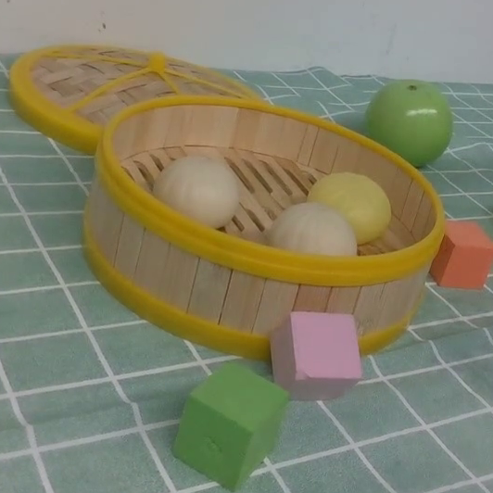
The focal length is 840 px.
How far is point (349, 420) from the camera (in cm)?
41.3
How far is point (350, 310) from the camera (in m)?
0.44
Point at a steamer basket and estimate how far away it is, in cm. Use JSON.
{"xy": [201, 279], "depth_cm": 42.4}
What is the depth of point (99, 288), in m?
0.46
